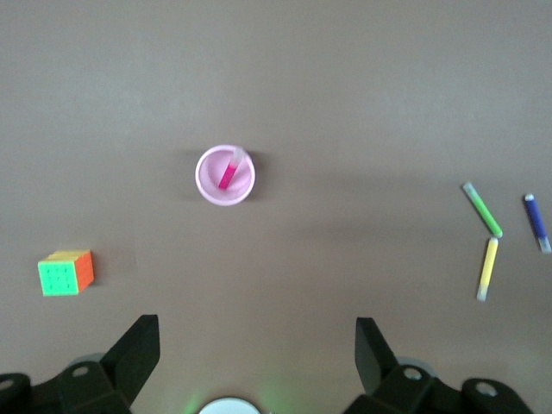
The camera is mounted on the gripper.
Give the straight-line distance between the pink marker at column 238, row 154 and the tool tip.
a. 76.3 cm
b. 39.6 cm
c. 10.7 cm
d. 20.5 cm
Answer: b
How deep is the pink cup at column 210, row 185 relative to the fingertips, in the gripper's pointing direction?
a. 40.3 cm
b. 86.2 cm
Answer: a
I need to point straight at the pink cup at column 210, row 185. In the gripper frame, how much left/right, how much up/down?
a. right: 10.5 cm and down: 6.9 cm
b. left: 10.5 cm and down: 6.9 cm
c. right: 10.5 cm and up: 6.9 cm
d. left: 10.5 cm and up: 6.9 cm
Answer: d
